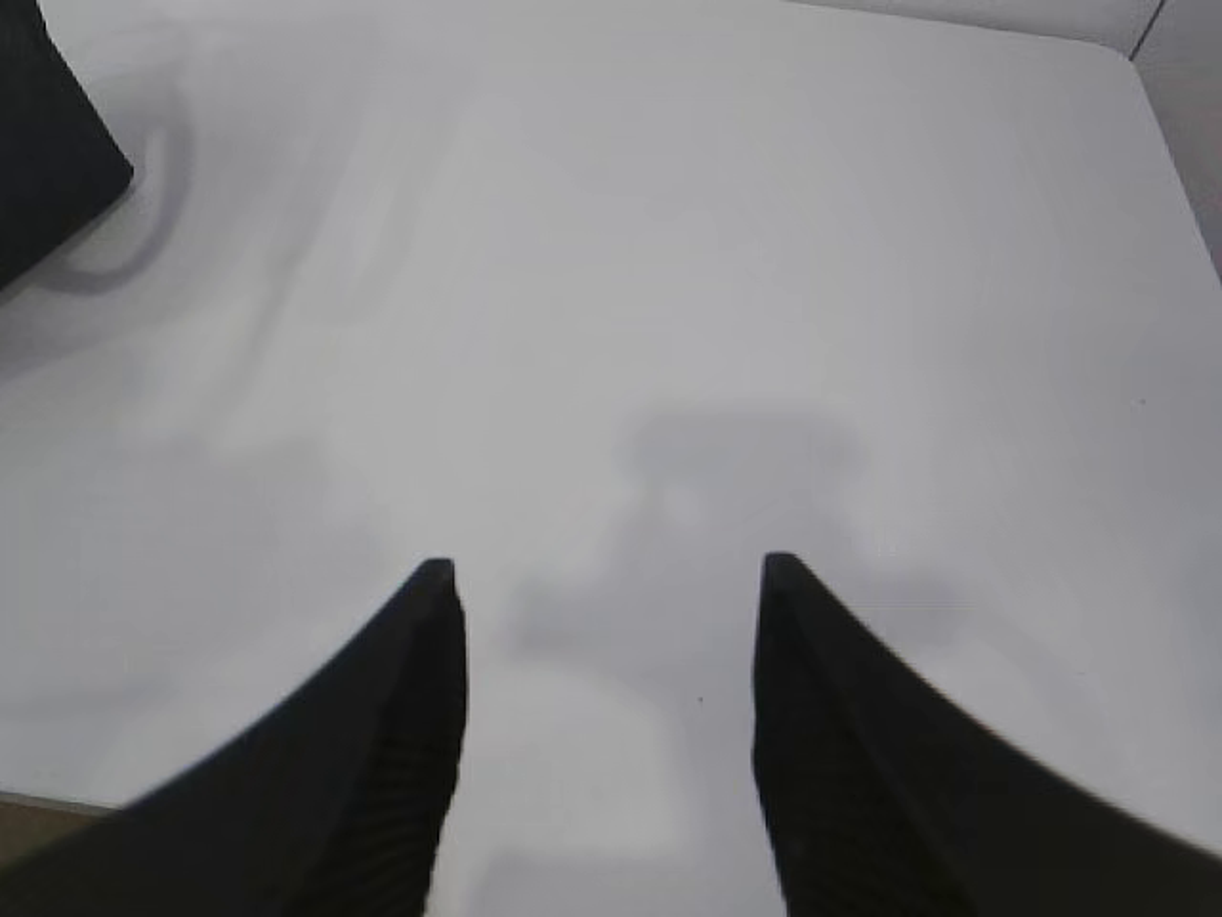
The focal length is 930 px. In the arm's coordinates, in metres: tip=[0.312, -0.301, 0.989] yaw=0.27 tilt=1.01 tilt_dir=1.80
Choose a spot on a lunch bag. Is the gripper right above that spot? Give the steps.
Lunch bag: at (48, 134)
Where the gripper would land: (548, 885)
Error right in the image ≈ -0.243 m
Error up in the image ≈ 0.317 m
Image right, in the arm's axes = (cos(yaw), sin(yaw)) = (cos(0.27), sin(0.27)) = (0.964, 0.267)
Image up, in the arm's axes = (-sin(yaw), cos(yaw)) = (-0.267, 0.964)
Move = error right * image right + error up * image up = -0.243 * (0.964, 0.267) + 0.317 * (-0.267, 0.964) = (-0.319, 0.241) m
Goal = tip + move = (0.312, -0.301) + (-0.319, 0.241) = (-0.007, -0.060) m
Distance to move = sqrt((-0.319)^2 + 0.241^2) = 0.400 m
Lined up (within 0.02 m)? 0.400 >= 0.02, so no
